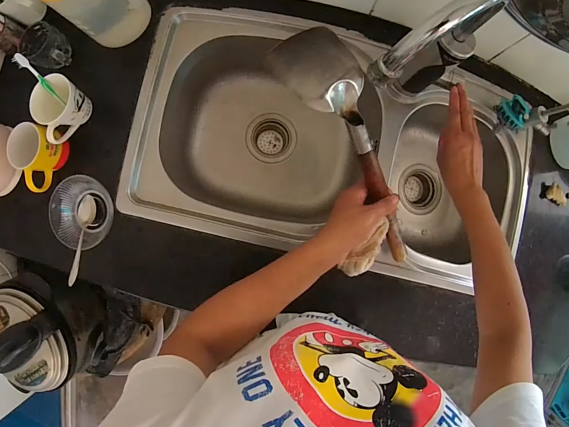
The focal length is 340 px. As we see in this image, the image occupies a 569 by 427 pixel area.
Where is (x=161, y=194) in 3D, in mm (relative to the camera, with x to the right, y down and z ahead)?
(-203, -33, 546)

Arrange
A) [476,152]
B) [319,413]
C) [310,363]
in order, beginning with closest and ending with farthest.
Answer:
[319,413]
[310,363]
[476,152]

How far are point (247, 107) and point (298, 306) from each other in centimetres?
43.8

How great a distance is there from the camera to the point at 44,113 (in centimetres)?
42.8

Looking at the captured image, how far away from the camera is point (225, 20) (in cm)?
52.2

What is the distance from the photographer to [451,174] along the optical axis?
0.44m

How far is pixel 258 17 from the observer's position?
52.2 cm

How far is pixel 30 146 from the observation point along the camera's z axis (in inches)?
16.98

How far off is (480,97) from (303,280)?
484mm

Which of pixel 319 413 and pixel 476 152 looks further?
pixel 476 152

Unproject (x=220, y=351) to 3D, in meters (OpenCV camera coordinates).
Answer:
(-0.068, 0.155, 0.358)

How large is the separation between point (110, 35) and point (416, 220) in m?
0.72

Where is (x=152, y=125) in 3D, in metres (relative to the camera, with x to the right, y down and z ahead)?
(-0.217, -0.151, 0.535)

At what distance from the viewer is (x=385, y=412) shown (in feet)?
0.74

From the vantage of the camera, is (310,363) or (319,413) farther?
(310,363)

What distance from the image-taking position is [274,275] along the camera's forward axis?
37.6cm

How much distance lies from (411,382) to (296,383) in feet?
0.34

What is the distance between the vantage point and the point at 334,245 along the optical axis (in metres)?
0.38

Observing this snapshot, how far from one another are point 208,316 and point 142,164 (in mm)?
313

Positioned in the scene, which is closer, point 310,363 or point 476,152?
point 310,363

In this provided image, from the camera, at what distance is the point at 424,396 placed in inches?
9.42

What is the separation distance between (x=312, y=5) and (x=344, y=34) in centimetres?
7.7

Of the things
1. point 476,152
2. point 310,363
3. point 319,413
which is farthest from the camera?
point 476,152
